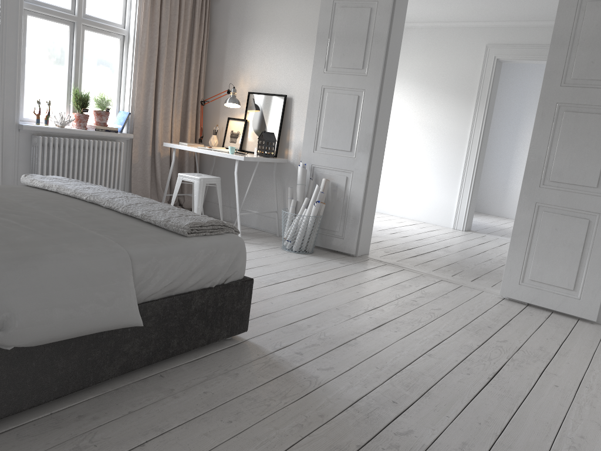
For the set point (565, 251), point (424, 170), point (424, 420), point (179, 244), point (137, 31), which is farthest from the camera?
point (424, 170)

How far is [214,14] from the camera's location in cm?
562

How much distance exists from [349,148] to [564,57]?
181 centimetres

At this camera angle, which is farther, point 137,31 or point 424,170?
point 424,170

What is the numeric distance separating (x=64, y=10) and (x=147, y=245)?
136 inches

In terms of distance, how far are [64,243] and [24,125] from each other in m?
2.95

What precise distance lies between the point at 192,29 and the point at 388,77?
7.40ft

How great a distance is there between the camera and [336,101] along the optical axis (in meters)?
4.67

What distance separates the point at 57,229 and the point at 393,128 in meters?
6.41

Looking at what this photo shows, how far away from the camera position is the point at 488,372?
2.60 m

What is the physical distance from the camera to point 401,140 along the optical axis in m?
7.71

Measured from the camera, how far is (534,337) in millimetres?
3208

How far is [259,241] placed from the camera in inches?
194

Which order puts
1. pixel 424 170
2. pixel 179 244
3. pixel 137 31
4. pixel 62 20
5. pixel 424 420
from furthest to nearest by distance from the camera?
pixel 424 170 > pixel 137 31 > pixel 62 20 > pixel 179 244 > pixel 424 420

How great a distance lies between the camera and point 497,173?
9621 millimetres

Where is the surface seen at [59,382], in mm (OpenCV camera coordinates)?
(-836, 551, 1805)

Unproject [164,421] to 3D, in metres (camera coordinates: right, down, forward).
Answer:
(-0.48, 0.69, 1.82)

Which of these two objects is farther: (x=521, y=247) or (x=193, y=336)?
(x=521, y=247)

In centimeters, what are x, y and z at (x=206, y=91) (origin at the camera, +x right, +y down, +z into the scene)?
(-104, -146, 577)

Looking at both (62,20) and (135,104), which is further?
(135,104)

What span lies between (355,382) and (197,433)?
795 millimetres

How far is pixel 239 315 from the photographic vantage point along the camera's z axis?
255 centimetres

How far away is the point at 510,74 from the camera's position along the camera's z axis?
369 inches
